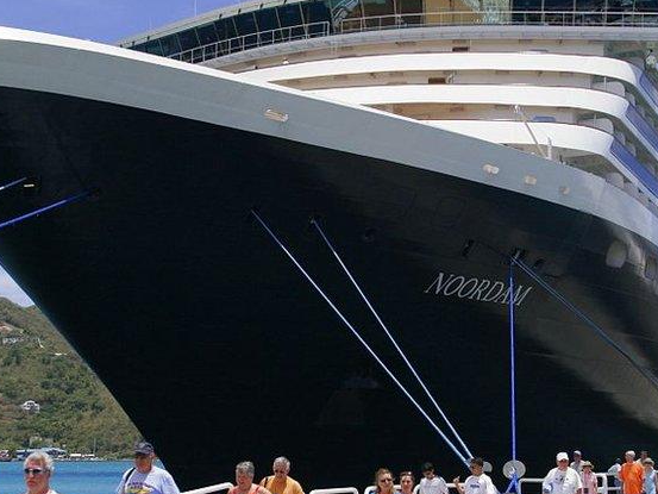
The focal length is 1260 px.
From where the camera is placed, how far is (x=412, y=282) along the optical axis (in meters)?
17.3

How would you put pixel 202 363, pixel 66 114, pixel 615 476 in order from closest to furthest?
1. pixel 66 114
2. pixel 202 363
3. pixel 615 476

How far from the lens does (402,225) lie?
16916mm

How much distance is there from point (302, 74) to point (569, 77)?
15.6ft

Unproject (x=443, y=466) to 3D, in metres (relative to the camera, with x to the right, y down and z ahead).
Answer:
(1.72, 3.29, 18.99)

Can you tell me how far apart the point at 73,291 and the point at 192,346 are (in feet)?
5.88

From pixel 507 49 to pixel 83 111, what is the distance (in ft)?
35.7

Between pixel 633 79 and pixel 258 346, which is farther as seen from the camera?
pixel 633 79

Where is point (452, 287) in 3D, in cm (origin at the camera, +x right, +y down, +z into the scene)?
(174, 57, 1771)

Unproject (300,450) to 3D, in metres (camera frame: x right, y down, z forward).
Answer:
(-0.42, 2.96, 18.38)

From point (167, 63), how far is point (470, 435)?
7488 mm

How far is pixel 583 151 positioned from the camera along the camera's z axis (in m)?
20.5

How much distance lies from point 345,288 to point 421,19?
860 cm

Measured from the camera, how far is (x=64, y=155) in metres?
15.3

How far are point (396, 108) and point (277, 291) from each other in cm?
552

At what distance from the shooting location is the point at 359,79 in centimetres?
2267

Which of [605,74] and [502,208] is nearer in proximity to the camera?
[502,208]

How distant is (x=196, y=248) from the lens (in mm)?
16245

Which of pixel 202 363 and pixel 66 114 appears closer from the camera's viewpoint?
pixel 66 114

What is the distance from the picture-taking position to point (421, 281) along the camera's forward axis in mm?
17367

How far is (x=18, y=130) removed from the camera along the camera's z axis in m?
15.1

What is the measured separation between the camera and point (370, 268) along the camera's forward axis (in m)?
17.0

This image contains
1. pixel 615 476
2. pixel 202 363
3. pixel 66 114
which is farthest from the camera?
pixel 615 476
